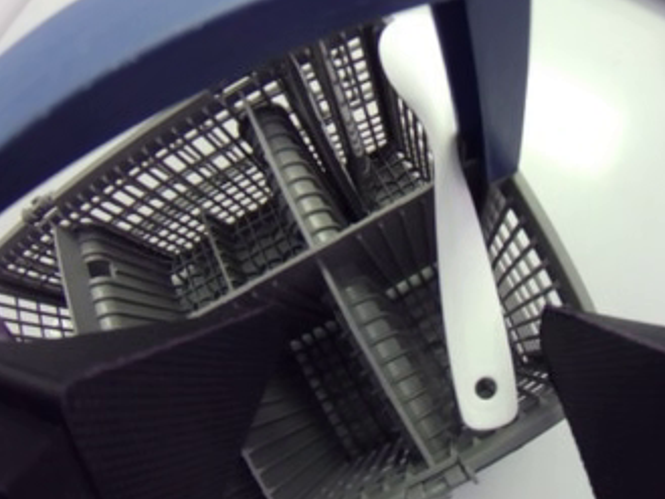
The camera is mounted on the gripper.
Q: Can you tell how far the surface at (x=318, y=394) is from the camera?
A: 22.9 centimeters.
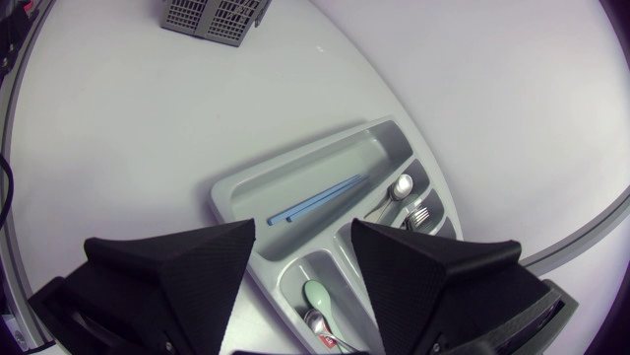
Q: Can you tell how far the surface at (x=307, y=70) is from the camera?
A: 41.1 centimeters.
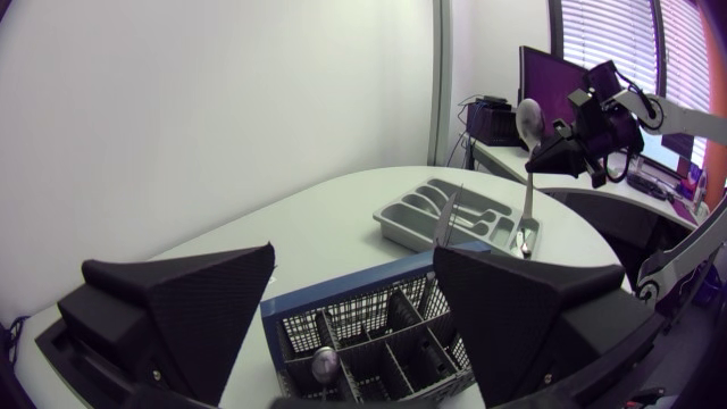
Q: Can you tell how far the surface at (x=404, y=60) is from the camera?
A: 104.9 centimeters.
